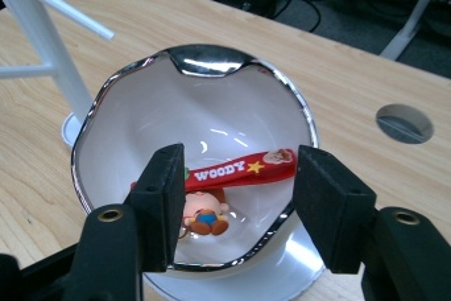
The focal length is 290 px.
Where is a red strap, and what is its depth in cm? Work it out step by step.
Pixel: (238, 170)
Opposite edges: (238, 158), (242, 185)
Span in the image = sqrt((242 - 238)^2 + (185 - 158)^2) = 27 px
Actual span: about 1.8 cm
Distance = focal length * actual span / span in the image = 290 * 1.8 / 27 = 19.3 cm
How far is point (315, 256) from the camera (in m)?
0.190
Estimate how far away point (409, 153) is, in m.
0.248
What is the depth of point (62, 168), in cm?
25.7
